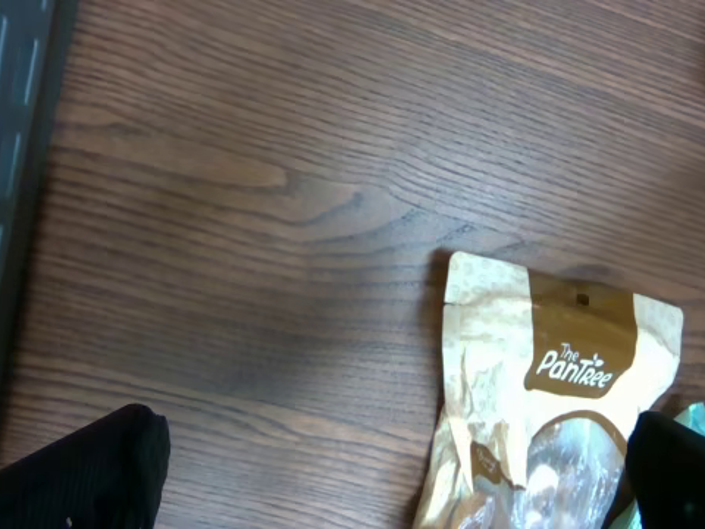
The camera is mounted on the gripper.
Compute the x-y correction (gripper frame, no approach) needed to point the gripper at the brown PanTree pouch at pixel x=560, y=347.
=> right: 3.3 inches and down: 2.7 inches
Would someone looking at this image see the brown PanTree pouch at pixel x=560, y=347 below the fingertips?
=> no
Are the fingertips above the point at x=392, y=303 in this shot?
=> no
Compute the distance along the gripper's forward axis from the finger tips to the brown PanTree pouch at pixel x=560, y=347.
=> approximately 4.8 inches
